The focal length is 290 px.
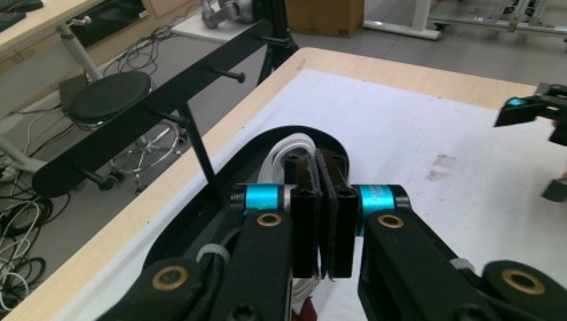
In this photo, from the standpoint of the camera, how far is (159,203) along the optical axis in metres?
0.412

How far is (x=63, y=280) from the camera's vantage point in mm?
361

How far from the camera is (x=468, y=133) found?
40.2cm

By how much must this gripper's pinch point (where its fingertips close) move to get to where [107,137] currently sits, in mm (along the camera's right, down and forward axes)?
(-135, -24, 93)

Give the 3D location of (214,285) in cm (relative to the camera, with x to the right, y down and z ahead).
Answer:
(-1.4, 2.5, 5.8)

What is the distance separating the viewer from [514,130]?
1.288ft

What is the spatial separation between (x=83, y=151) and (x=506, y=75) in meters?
1.799

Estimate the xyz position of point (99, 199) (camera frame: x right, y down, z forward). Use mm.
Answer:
(-821, 176, 1286)

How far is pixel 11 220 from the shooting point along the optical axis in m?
1.273

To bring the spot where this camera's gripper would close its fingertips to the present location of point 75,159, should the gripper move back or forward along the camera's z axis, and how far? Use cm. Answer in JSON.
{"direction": "forward", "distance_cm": 8.0}

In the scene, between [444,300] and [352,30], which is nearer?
[444,300]

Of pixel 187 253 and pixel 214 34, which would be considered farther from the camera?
pixel 214 34

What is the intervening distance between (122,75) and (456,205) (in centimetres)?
122.6

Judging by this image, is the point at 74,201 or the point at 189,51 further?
the point at 189,51

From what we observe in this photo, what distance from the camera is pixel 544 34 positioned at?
153.5 centimetres

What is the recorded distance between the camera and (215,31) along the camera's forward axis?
225.0cm

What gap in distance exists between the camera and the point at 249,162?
0.418 m

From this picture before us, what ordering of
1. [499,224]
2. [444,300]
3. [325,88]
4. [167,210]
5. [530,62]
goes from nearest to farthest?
[444,300] → [499,224] → [167,210] → [325,88] → [530,62]

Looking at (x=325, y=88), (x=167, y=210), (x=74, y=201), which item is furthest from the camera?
(x=74, y=201)

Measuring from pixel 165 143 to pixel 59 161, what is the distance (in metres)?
1.313

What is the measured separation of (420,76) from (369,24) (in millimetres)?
1624

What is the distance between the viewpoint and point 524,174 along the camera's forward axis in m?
0.346

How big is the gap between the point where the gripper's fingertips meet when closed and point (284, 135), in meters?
0.316

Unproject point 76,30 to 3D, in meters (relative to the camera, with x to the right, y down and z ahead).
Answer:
(-1.447, -0.913, 2.014)

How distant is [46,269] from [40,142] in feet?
2.957

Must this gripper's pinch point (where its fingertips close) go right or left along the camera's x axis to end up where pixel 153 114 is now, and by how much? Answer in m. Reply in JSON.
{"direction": "left", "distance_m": 0.112}

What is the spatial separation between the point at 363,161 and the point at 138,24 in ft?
8.474
